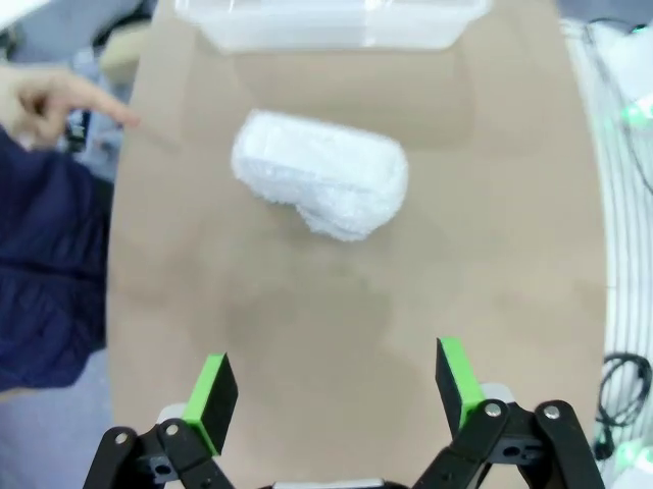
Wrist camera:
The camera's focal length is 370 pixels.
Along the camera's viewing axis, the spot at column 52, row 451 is one hundred twenty-eight centimetres out.
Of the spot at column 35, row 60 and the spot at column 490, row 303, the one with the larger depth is the spot at column 35, row 60.
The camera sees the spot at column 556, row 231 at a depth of thirty-seven centimetres.
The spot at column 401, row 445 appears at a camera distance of thirty-five centimetres.
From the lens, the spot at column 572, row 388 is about thirty-five centimetres away.
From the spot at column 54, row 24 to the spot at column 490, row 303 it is two hundred fifty-five centimetres.
